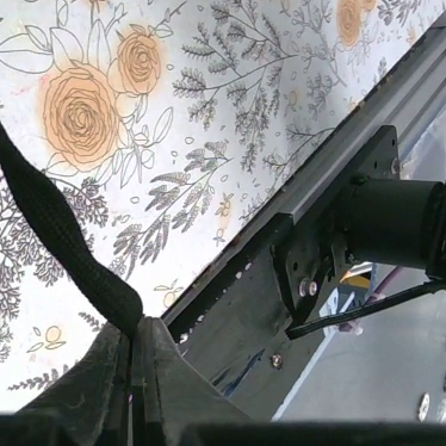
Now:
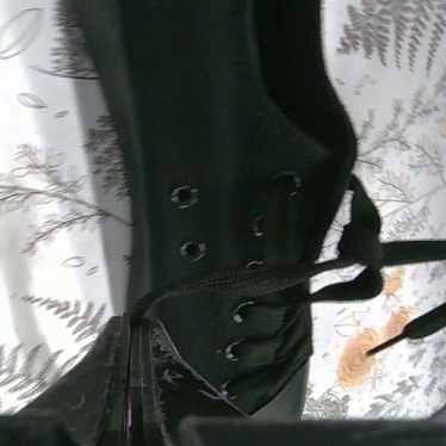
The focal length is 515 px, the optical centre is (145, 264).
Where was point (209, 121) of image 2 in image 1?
out of view
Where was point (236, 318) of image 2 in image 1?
out of view
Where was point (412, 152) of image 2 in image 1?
out of view
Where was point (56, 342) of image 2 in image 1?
out of view
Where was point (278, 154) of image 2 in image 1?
out of view
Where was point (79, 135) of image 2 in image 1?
out of view
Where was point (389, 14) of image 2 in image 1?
out of view
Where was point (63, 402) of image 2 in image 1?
on the gripper
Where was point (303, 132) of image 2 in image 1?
out of view
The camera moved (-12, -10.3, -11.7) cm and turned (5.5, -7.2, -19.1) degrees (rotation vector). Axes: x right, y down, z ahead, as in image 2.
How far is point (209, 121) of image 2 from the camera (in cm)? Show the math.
Same point in image 1: out of view, so can't triangulate
Estimated depth ≈ 16.4 cm
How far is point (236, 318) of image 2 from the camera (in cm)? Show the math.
Same point in image 1: out of view, so can't triangulate
Estimated depth ≈ 18.7 cm
